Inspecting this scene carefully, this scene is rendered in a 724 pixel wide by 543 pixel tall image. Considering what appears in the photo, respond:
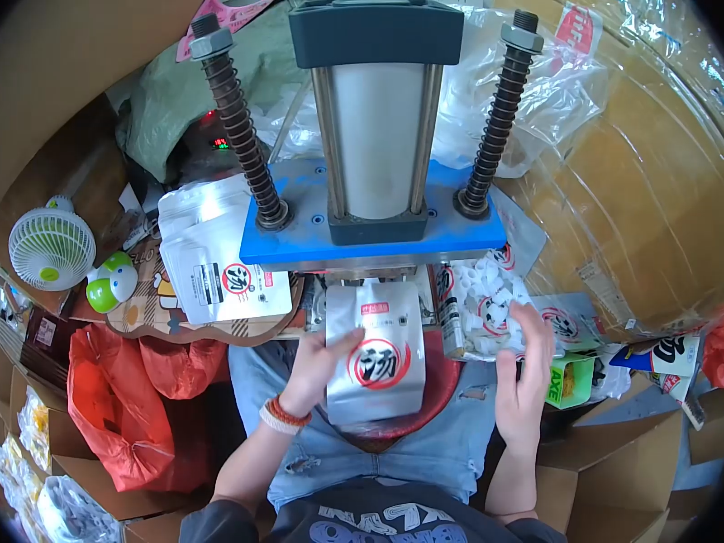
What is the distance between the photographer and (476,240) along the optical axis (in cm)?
22.1

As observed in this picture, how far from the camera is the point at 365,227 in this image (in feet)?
0.66

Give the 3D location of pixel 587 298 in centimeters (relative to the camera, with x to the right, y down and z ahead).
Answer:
(27.3, 3.4, 25.1)

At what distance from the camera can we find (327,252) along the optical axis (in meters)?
0.22

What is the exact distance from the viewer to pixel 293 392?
0.29 meters

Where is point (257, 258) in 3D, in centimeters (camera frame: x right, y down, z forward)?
(-8.6, -1.0, 21.9)

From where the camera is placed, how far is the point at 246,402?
45.6 cm

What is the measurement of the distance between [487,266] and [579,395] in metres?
0.32

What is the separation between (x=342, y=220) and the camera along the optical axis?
0.20 m

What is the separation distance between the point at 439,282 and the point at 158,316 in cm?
51.4

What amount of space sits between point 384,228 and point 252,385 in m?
0.43

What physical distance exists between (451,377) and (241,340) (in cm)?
43.1

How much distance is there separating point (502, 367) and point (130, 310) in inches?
25.21

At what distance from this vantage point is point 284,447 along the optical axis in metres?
0.30

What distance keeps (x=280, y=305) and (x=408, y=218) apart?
0.990 ft

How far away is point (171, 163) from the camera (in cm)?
48.9

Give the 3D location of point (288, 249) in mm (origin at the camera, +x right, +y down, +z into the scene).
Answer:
(-60, -18, 220)

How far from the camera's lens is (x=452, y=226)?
0.741 feet
